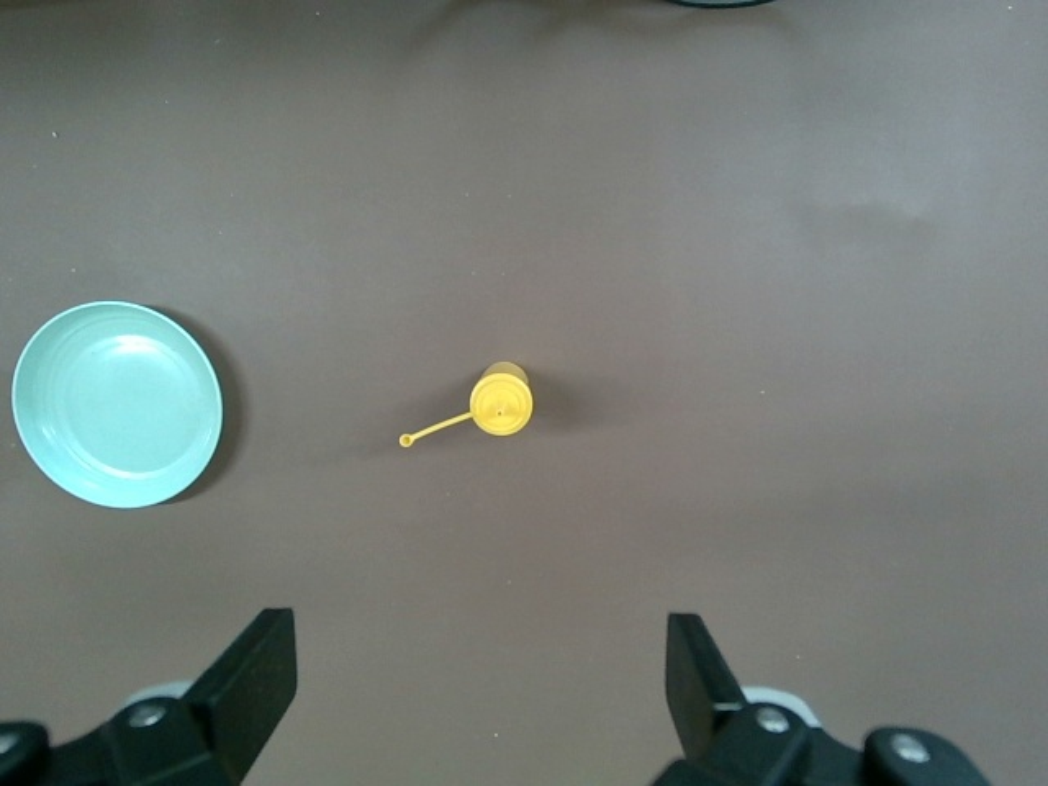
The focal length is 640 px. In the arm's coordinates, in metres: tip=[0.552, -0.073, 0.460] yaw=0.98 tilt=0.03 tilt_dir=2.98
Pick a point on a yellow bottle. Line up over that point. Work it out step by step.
Yellow bottle: at (500, 405)
Going straight down, the gripper lands at: (518, 413)
Offset right in the picture ≈ -0.011 m
Offset up in the picture ≈ 0.025 m
Picture right, in the arm's axes = (cos(yaw), sin(yaw)) = (cos(0.98), sin(0.98)) = (0.557, 0.830)
Picture up, in the arm's axes = (-sin(yaw), cos(yaw)) = (-0.830, 0.557)
Move = offset right × picture right + offset up × picture up = -0.011 × (0.557, 0.830) + 0.025 × (-0.830, 0.557) = (-0.027, 0.005) m
New position = tip + move = (0.552, -0.073) + (-0.027, 0.005) = (0.525, -0.068) m
Distance to move = √((-0.027)² + 0.005²) = 0.027 m
Lined up before moving (within 0.02 m)? 0.027 ≥ 0.02, so no
